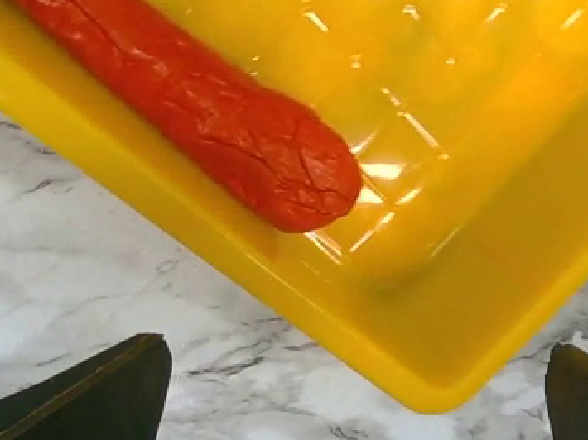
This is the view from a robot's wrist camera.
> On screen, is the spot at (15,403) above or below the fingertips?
Below
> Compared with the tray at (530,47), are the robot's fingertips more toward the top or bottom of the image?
Bottom
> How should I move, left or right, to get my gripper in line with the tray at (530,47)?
Right
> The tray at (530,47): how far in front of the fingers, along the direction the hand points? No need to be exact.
Approximately 15 centimeters
